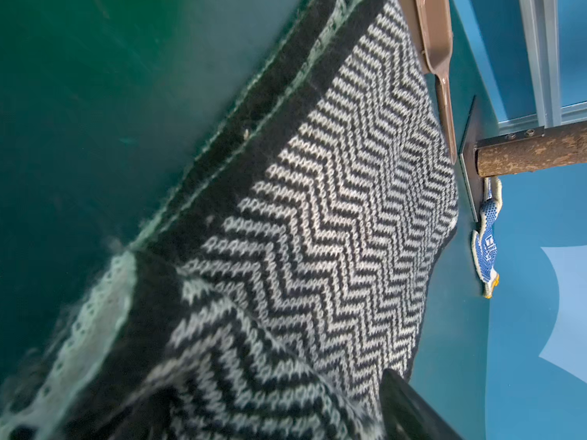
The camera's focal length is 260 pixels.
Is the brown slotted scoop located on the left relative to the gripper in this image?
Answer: no
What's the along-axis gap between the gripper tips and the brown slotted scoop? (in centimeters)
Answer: 23.4 centimetres
